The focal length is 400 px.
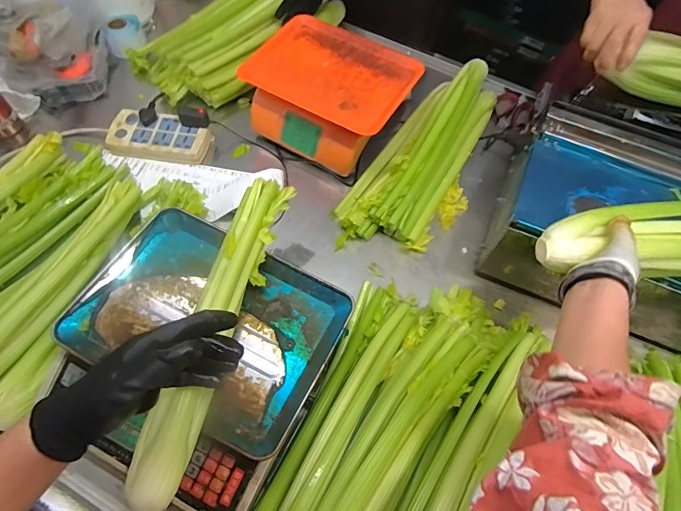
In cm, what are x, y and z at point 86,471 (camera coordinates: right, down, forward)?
(-34.3, 29.3, 53.8)

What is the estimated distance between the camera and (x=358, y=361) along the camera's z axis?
56.9 centimetres

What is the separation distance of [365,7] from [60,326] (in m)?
0.903

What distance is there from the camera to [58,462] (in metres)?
0.324

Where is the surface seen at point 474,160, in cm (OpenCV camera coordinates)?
(27.9, -19.6, 83.1)

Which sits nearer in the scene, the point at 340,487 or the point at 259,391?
the point at 340,487

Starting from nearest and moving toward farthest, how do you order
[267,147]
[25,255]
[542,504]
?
[542,504] → [25,255] → [267,147]

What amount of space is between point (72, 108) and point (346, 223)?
0.661 meters

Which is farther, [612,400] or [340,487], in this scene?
[340,487]

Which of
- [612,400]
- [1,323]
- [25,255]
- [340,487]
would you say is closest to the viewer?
[612,400]

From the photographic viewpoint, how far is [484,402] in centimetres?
51.4

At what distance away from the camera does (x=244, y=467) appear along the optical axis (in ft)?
1.569

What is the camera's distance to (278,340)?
53.2 cm

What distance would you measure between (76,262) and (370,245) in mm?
478

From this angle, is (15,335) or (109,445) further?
(15,335)

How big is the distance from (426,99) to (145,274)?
649mm

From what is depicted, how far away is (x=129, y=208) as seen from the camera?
26.88 inches

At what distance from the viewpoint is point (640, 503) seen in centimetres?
25.4

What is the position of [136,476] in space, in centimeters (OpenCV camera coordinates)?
(-20.3, 22.1, 39.5)

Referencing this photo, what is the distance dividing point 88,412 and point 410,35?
989 millimetres

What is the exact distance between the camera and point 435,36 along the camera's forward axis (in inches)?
77.37

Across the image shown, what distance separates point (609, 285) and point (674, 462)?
0.219 meters

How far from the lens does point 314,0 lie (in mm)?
874
